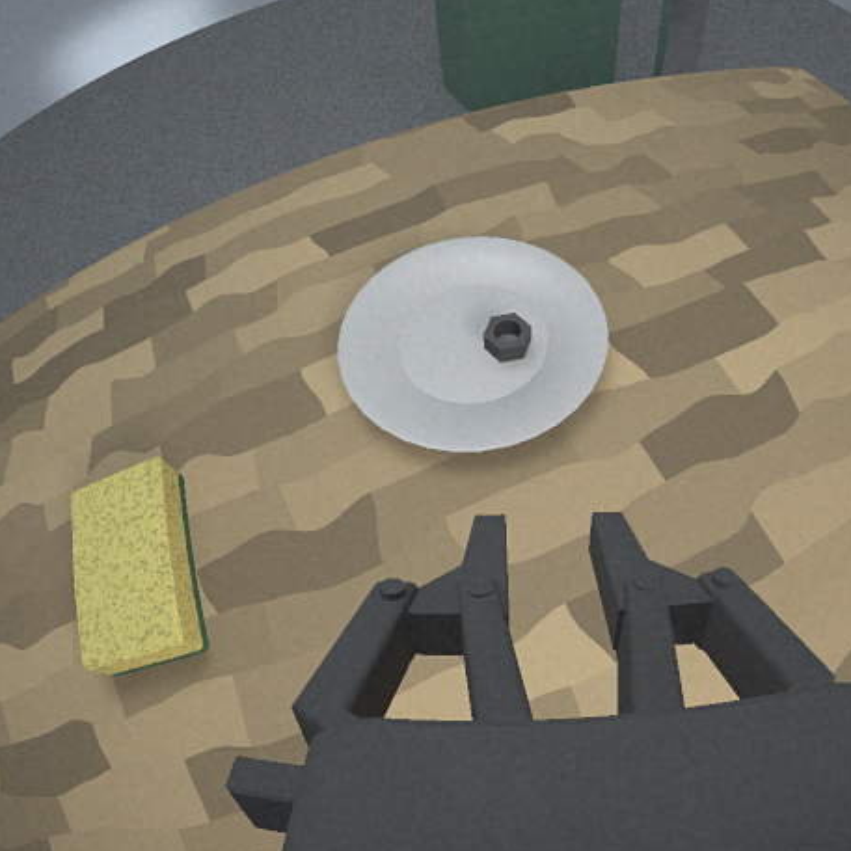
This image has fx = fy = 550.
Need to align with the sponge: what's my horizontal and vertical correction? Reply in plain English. Roughly 206 millimetres left and 99 millimetres down.
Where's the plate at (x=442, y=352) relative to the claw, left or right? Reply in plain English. My answer: left.
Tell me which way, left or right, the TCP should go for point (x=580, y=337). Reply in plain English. Right, I think.
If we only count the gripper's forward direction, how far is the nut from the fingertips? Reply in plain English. 231 millimetres forward.
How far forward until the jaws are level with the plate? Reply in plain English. The plate: 226 millimetres.
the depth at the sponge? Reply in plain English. Depth: 245 millimetres.
